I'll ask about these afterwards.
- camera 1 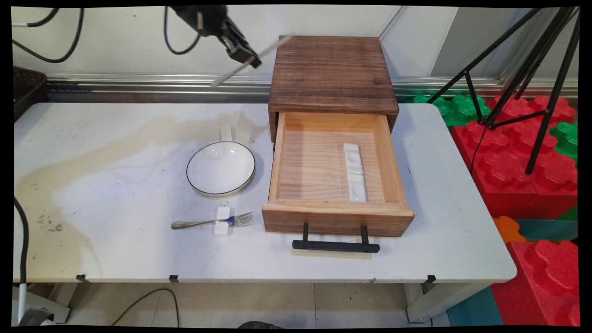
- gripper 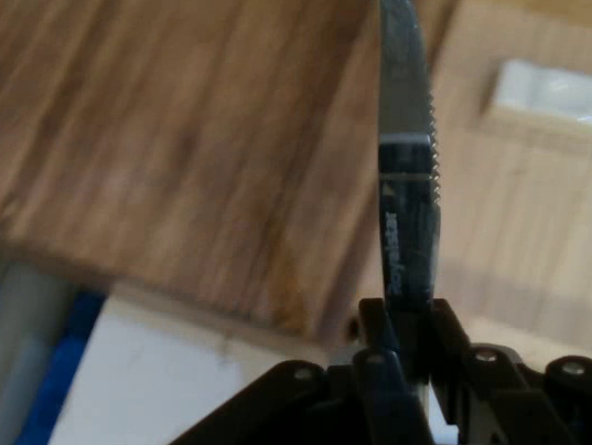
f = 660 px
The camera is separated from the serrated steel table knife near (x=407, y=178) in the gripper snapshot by 16.8 cm.
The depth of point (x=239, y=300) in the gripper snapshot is 37.1 cm.
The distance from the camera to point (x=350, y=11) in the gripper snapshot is 41.9 cm.
